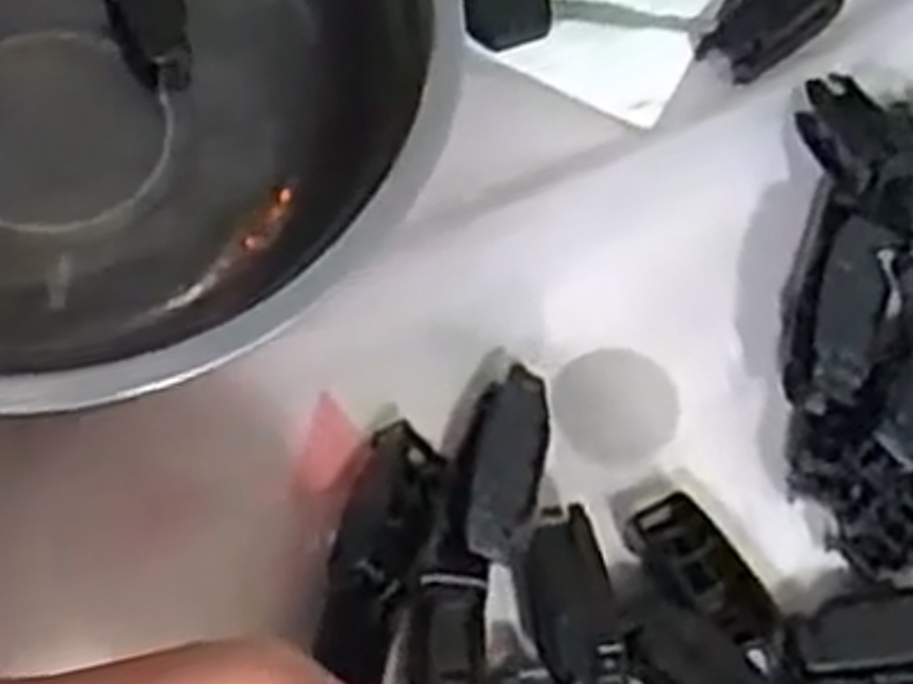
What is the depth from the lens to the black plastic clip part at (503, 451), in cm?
36.5
